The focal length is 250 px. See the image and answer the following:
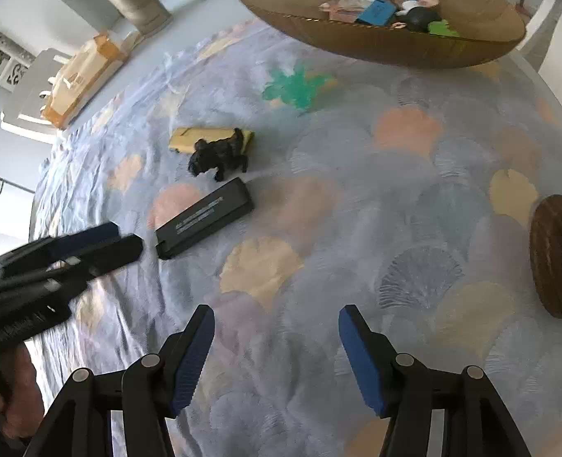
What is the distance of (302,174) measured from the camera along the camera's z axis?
167 millimetres

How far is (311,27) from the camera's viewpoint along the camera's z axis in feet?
0.397

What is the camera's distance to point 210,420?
0.139 meters

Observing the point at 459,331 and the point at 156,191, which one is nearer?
the point at 459,331

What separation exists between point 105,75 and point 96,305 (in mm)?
393

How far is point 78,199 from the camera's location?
0.244m

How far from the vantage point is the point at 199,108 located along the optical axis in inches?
8.45

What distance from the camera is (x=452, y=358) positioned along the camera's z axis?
110 millimetres

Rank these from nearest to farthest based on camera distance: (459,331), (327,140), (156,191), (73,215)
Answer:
(459,331) < (327,140) < (156,191) < (73,215)

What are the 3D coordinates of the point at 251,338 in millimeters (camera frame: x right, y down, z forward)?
(-18, 69, 148)

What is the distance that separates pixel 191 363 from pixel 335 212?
0.116m

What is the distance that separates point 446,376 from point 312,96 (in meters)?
0.185

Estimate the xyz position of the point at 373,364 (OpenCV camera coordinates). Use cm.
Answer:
(3.0, 4.3, 7.0)

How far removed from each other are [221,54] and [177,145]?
134 millimetres

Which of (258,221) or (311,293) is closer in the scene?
(311,293)

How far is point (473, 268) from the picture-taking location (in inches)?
4.74

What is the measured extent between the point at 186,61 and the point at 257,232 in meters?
0.246

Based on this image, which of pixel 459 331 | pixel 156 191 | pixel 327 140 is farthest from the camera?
pixel 156 191

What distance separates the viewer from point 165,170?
20.5cm

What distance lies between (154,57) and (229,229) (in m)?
0.329

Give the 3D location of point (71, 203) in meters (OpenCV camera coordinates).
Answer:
(-0.273, -0.038, 0.249)

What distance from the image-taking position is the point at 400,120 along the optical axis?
157 mm

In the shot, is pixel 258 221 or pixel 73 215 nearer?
pixel 258 221
